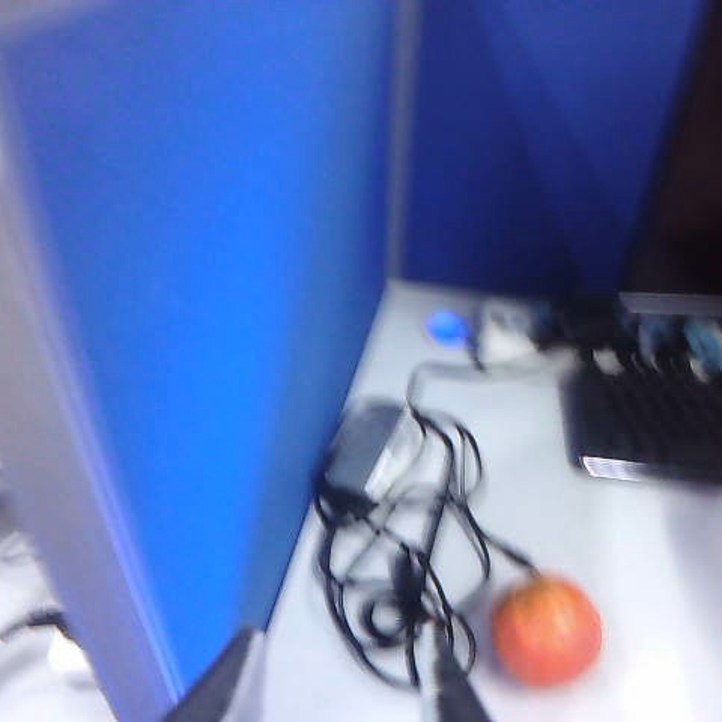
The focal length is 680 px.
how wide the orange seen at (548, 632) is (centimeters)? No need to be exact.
Somewhere near 8 cm.
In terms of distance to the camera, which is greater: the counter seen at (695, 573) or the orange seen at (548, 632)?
The counter is further.
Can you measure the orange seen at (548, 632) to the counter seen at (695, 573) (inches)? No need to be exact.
About 7 in, straight-line.
